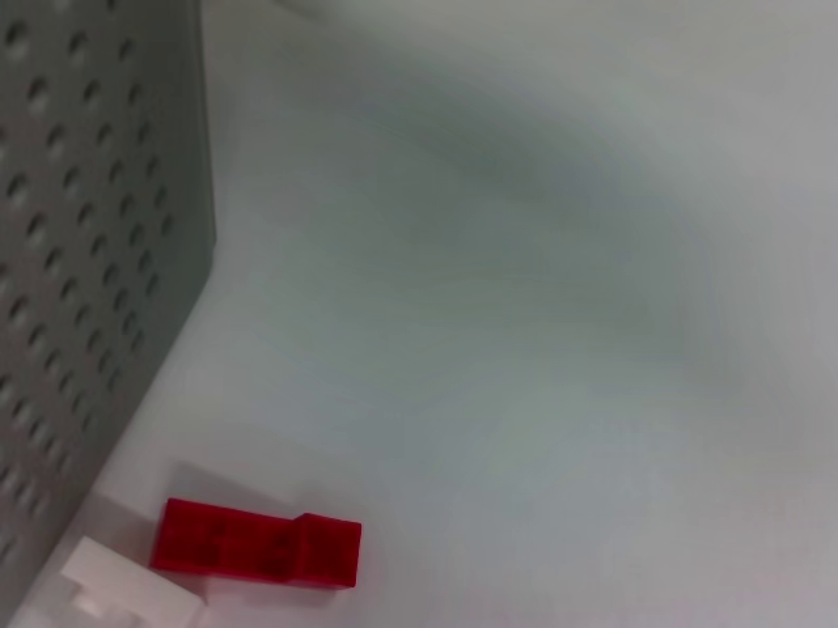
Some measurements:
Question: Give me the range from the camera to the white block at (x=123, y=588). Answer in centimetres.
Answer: 18.0 cm

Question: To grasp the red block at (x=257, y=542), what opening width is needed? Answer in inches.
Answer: 0.6 in

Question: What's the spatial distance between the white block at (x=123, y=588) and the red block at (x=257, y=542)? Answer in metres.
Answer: 0.031 m

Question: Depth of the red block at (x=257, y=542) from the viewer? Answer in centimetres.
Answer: 19.4 cm

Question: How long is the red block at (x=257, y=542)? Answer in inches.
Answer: 1.9 in

